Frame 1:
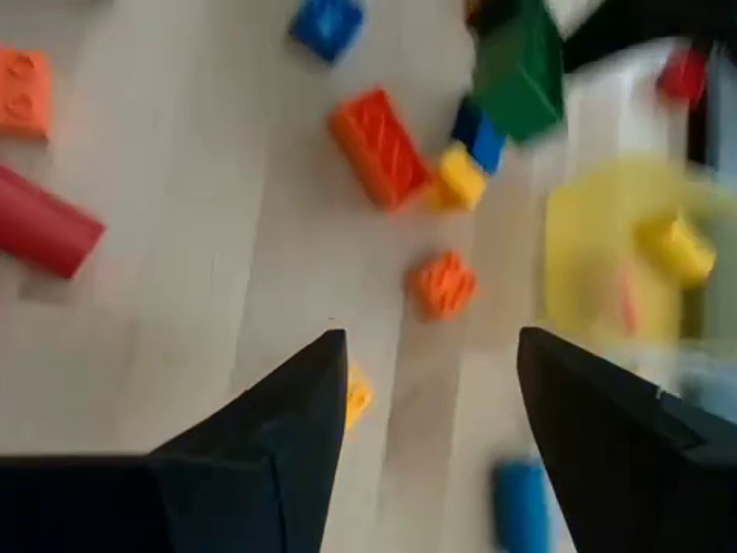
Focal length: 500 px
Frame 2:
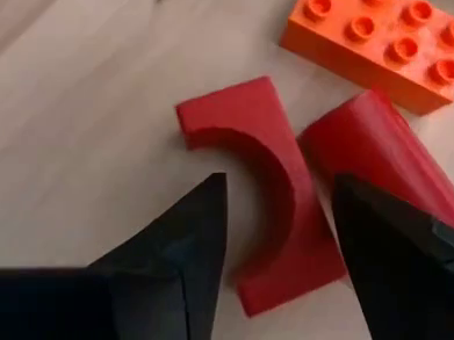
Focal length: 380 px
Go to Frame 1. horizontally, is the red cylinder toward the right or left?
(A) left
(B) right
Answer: A
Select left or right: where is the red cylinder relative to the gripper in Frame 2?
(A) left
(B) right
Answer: B
